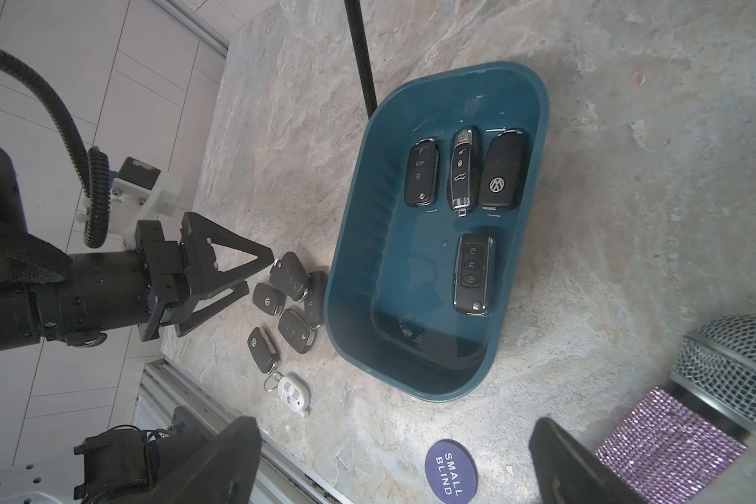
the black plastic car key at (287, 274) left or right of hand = left
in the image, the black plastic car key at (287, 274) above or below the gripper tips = above
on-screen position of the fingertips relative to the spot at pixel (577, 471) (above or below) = above
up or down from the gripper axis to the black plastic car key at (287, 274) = down
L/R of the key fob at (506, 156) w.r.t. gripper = right
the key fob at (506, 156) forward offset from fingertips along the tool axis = 0.202 metres
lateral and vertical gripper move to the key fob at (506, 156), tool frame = 0.098 metres to the right; 0.055 metres up
